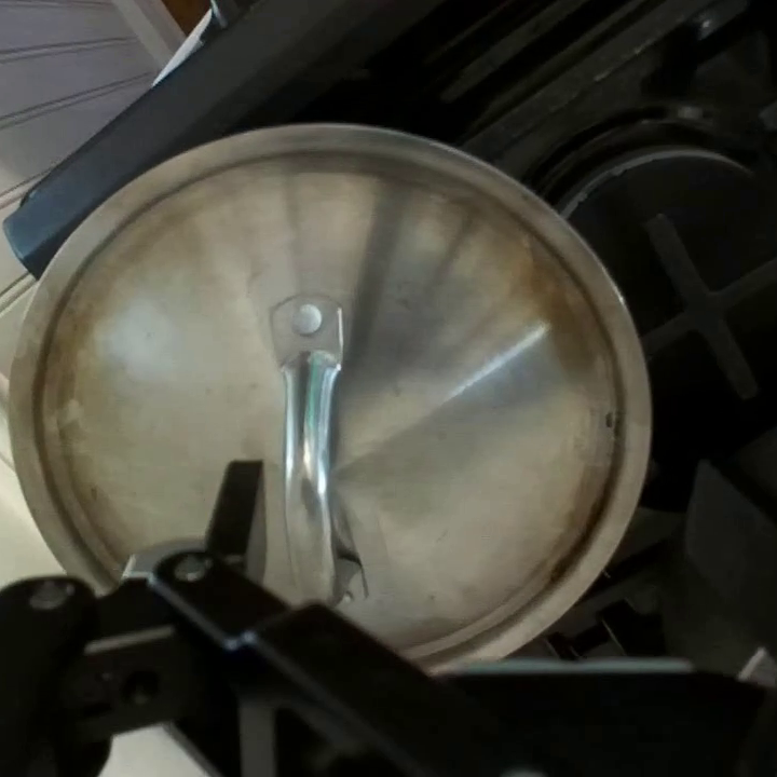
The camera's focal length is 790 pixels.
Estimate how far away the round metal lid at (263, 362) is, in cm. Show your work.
Actual size ≈ 18.6 cm
Opposite edges: (30, 307), (646, 454)
Apparent size = √((646 − 30)² + (454 − 307)²) = 633 px
Distance = focal length × actual size ÷ apparent size = 790 × 18.6 ÷ 633 = 23.2 cm
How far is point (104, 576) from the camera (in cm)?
26.3
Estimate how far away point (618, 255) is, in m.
0.303
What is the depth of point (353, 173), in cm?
21.0
